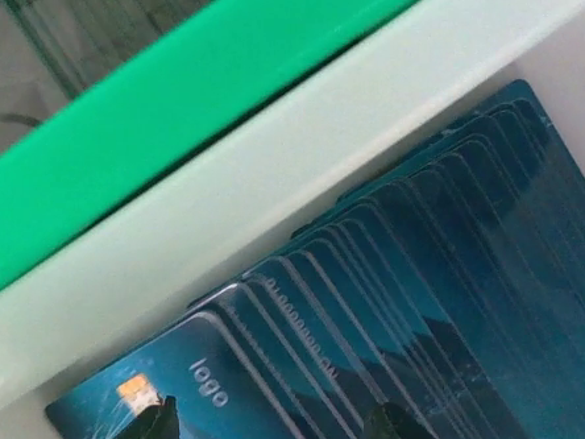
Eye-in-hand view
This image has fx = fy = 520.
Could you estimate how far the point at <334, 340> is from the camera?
~11.3 centimetres.
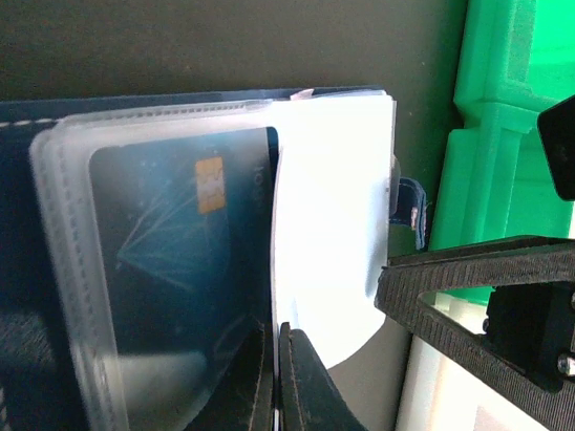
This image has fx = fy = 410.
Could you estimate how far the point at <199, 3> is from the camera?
~9.0 centimetres.
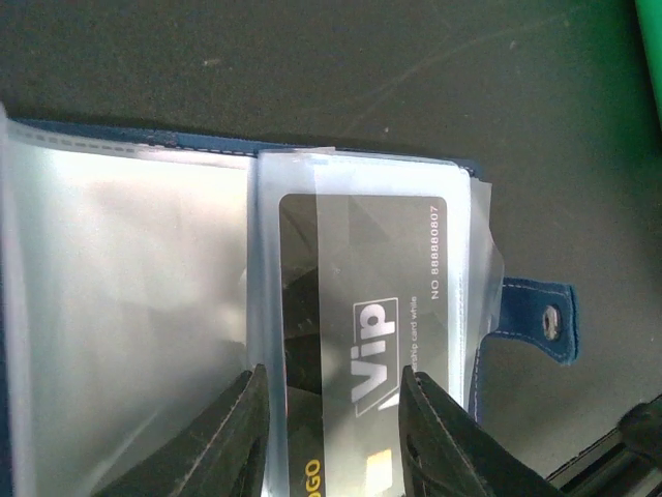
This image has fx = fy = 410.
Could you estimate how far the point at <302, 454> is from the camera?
~9.8 centimetres.
